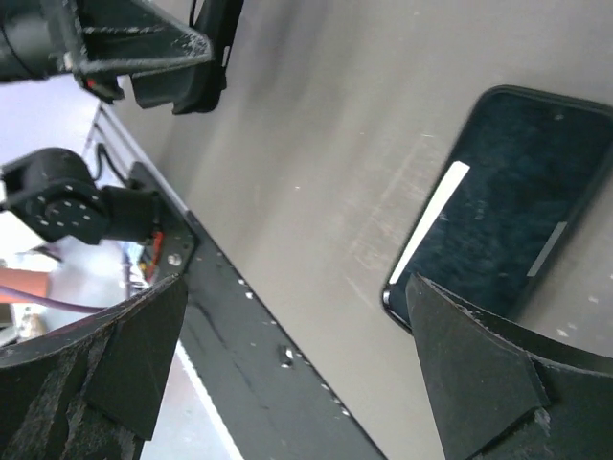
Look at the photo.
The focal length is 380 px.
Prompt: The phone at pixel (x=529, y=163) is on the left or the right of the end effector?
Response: right

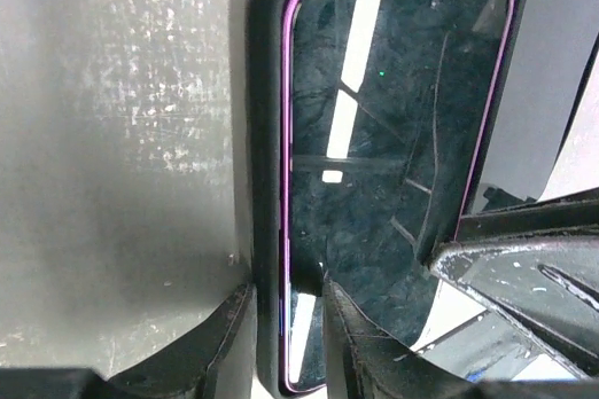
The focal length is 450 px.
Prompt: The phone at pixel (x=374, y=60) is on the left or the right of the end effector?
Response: right

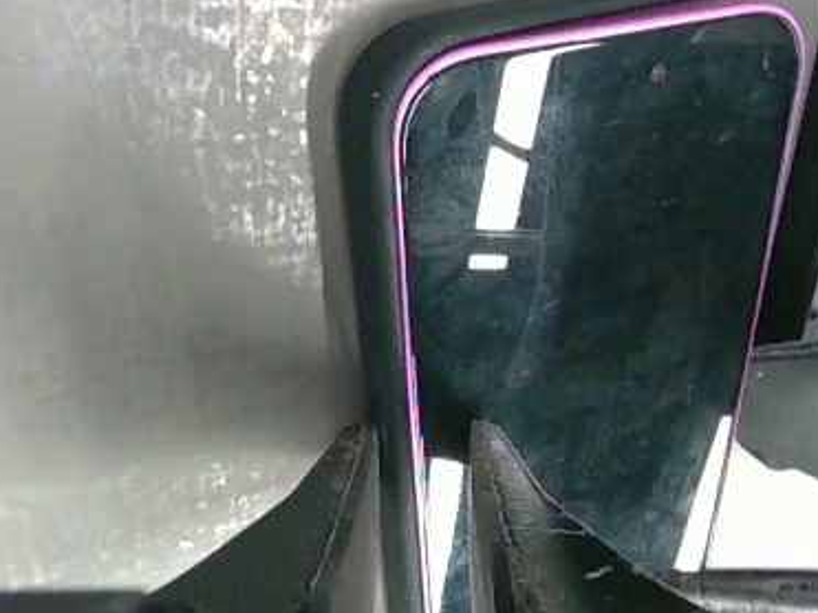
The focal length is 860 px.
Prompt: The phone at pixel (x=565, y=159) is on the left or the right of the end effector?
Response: right

